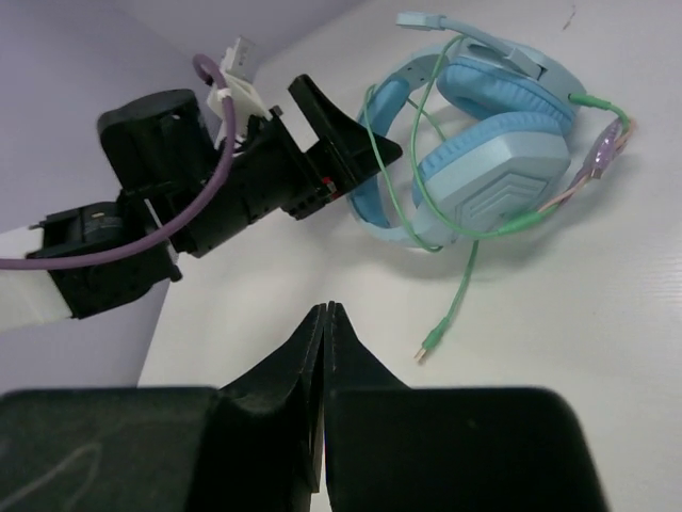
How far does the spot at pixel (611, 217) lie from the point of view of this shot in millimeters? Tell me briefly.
It's roughly 295 millimeters from the lens.

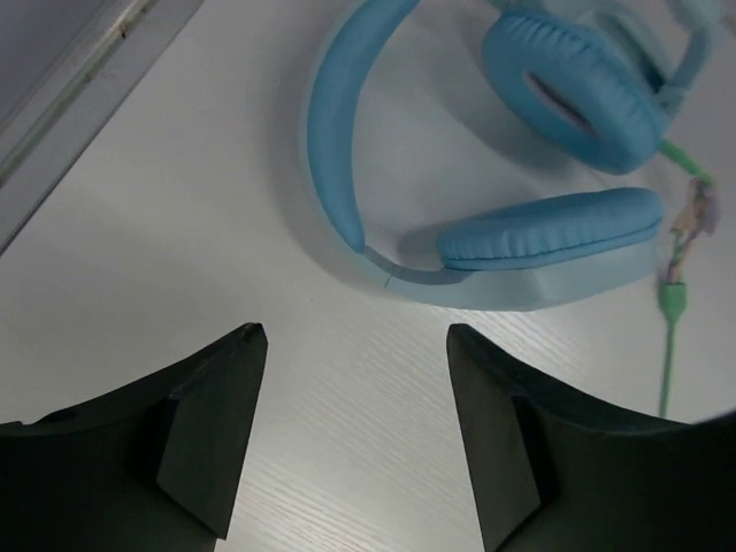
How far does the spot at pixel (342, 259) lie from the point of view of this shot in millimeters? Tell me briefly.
It's roughly 284 millimeters from the lens.

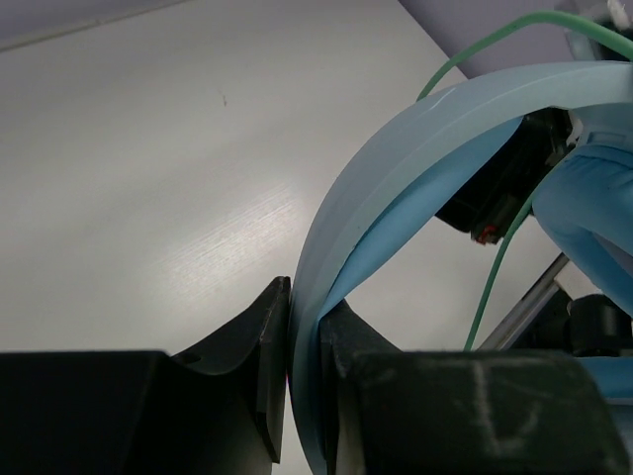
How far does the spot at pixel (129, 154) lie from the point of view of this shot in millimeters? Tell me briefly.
It's roughly 498 millimeters from the lens.

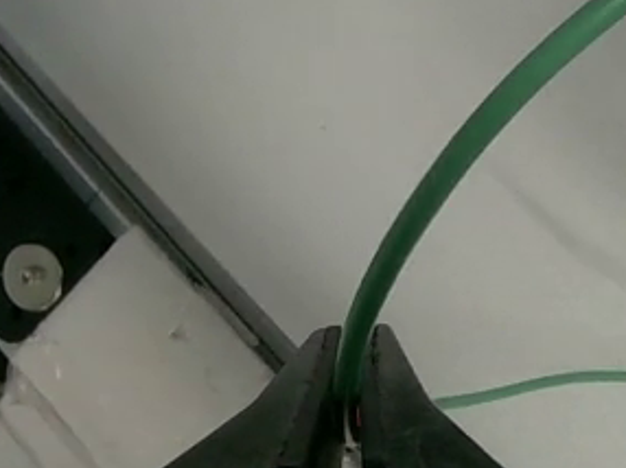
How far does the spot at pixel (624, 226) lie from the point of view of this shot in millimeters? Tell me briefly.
It's roughly 311 millimeters from the lens.

